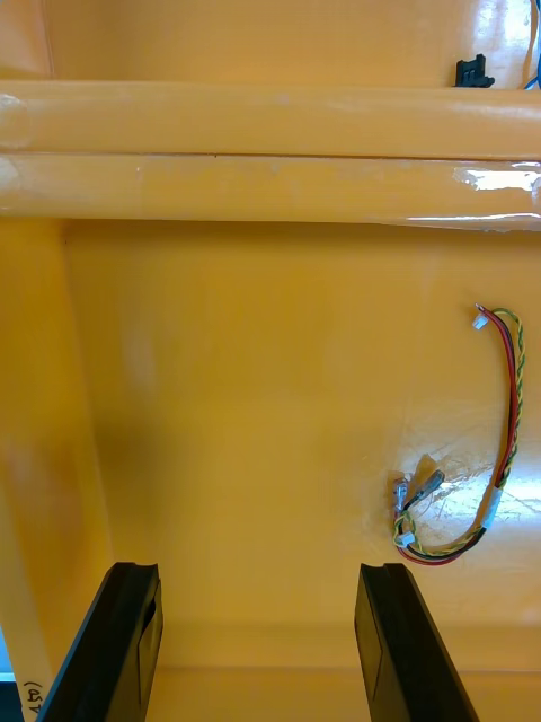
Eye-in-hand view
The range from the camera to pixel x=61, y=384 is 18.4 cm.
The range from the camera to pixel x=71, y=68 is 15.4 cm.
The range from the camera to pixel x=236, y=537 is 23.4 cm.
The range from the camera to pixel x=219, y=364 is 19.7 cm.
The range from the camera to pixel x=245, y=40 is 15.1 cm.
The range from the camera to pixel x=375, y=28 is 15.0 cm.
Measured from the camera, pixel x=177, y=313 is 18.8 cm away.
